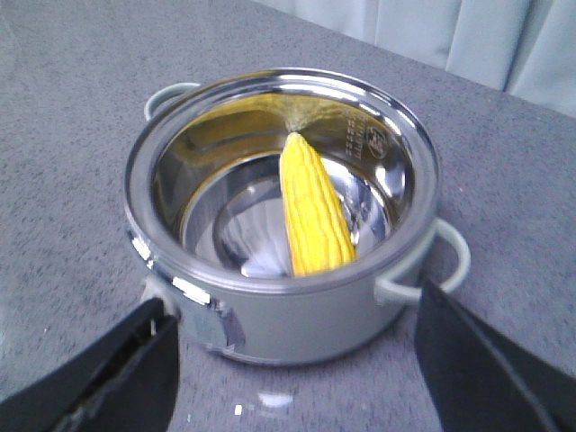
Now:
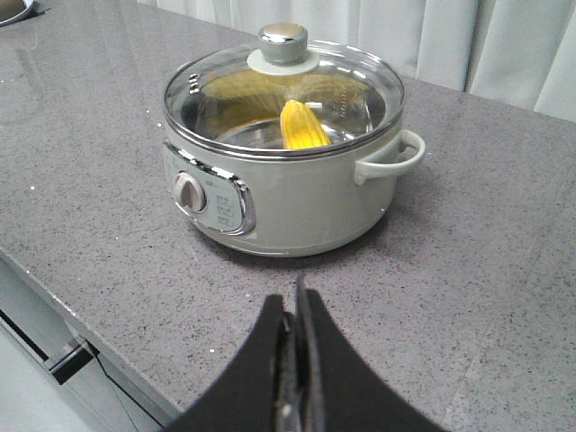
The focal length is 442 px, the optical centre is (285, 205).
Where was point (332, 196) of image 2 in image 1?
[344, 317]
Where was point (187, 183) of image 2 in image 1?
[155, 297]
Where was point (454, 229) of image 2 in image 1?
[490, 309]
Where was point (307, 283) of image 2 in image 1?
[311, 394]
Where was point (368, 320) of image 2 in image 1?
out of view
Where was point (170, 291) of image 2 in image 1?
hidden
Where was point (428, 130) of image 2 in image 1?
[461, 152]
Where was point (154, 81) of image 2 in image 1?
[132, 73]
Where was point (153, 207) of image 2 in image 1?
[127, 270]
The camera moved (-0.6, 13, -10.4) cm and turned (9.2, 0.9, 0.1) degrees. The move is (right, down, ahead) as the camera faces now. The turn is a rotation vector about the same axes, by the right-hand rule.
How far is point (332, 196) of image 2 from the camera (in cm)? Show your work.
Same point in image 1: (344, 317)
Lens distortion: small
Without the rotation = (344, 317) rotated by (-9.2, -0.9, -0.1) degrees = (340, 396)
Shift in y = 396 − 196 = 200 px
Pixels from centre = 396 − 205 = 191 px
Depth = (focal length × move down − pixels from centre × move ahead) / shift = (442 × 13 − 191 × (-10.4)) / 200 = (5746 − (-1986.4)) / 200 = 7732.4 / 200 = 38.7 cm
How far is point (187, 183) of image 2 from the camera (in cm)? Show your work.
Same point in image 1: (155, 297)
Lens distortion: small
Without the rotation = (155, 297) rotated by (-9.2, -0.9, -0.1) degrees = (141, 375)
Shift in y = 375 − 183 = 192 px
Pixels from centre = 375 − 205 = 170 px
Depth = (focal length × move down − pixels from centre × move ahead) / shift = (442 × 13 − 170 × (-10.4)) / 192 = (5746 − (-1768)) / 192 = 7514 / 192 = 39.1 cm
